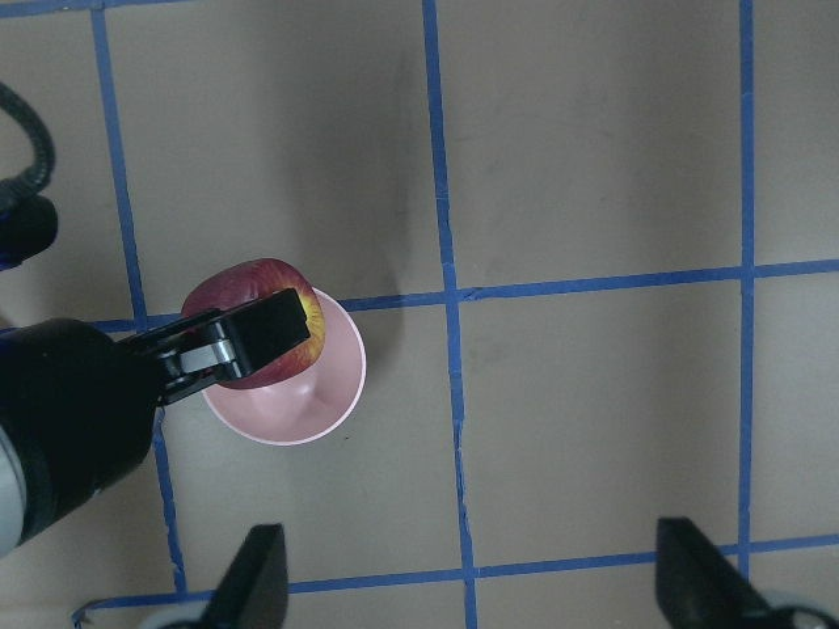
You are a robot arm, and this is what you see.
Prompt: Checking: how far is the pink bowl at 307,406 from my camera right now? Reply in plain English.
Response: Its depth is about 48.5 cm.

